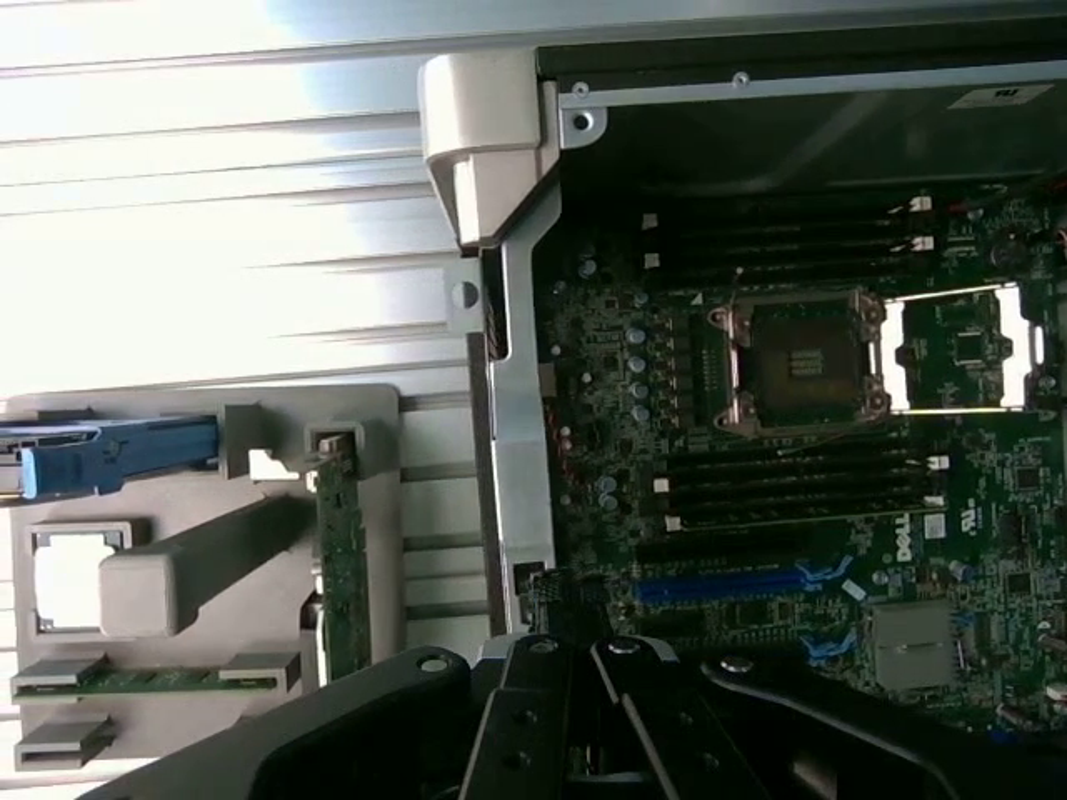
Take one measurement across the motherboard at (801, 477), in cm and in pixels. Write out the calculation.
Actual size ≈ 24.7 cm
Opposite edges: (801, 197), (801, 654)
Size in the image = 654 - 197 = 457 px
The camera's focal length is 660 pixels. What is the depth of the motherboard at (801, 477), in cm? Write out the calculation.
Depth = focal length · actual size / size in the image = 660 · 24.7 / 457 = 35.7 cm
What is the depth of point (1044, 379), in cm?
35.5
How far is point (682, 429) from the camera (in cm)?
35.2
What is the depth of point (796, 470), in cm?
35.1
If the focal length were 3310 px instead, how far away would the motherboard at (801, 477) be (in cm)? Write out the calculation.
Depth = focal length · actual size / size in the image = 3310 · 24.7 / 457 = 178.9 cm
